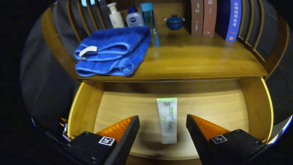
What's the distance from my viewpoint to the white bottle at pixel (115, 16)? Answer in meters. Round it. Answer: about 0.25 m
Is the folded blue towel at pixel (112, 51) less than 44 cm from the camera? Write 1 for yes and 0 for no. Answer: 1
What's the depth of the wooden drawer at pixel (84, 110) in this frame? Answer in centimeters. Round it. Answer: about 24 cm
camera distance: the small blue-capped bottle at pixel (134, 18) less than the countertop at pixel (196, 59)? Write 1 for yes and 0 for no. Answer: 0
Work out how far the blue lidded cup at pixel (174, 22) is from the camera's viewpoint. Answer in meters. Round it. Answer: about 0.25 m
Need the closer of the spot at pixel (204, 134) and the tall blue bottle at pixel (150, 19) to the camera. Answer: the spot at pixel (204, 134)
